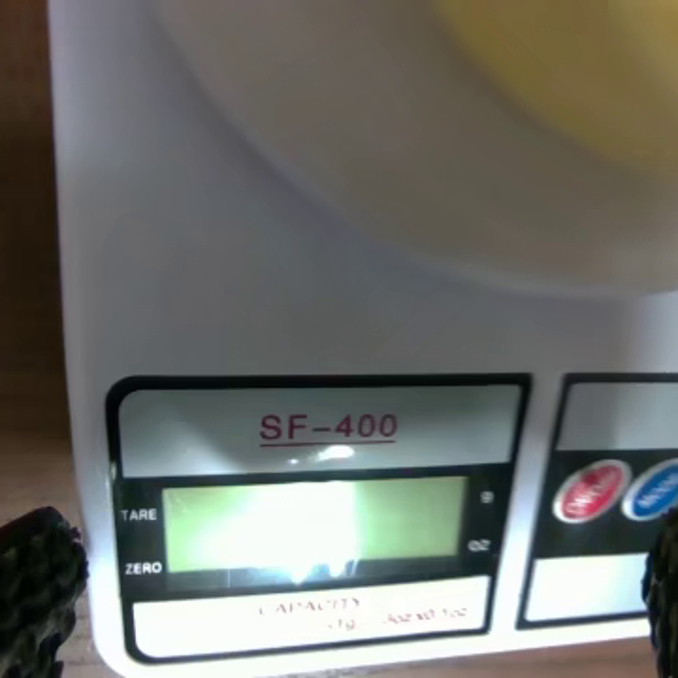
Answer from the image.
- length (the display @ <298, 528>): 5.0 cm
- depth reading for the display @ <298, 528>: 10.4 cm
